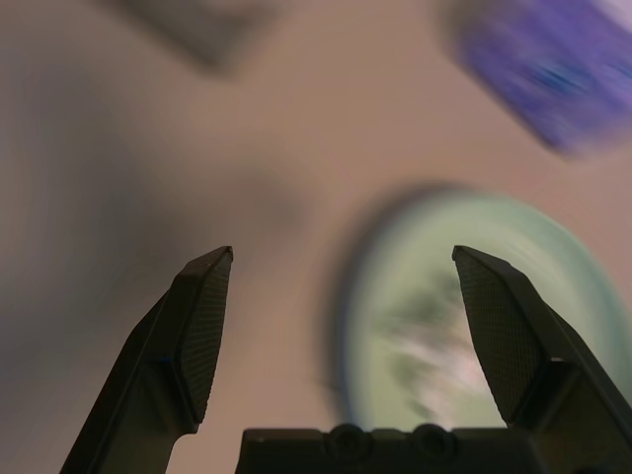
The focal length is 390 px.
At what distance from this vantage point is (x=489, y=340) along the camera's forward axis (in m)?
0.10

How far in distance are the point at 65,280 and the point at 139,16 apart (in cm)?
14.3

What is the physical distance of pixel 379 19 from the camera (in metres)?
0.27

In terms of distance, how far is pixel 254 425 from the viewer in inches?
7.55

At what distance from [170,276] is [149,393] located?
0.404 ft

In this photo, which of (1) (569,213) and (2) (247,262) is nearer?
(2) (247,262)

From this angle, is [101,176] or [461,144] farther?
[461,144]

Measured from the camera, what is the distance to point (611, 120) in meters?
0.27

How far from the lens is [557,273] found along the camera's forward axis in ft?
0.86

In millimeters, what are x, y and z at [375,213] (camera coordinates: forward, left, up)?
(238, -40, 14)

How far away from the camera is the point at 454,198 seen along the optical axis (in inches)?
9.96

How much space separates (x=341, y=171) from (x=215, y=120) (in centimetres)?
7.8

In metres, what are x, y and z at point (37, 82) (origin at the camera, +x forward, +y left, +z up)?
(0.187, 0.133, 0.075)

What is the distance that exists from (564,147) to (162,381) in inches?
13.30

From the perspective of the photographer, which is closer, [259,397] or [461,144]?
[259,397]

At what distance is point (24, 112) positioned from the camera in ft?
0.61

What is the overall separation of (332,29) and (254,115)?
86 millimetres

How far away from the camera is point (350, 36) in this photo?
10.19 inches

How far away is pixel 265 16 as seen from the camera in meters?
0.24

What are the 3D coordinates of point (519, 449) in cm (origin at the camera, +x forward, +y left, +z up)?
(6.0, -3.3, -3.3)

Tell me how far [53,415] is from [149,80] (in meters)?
0.17
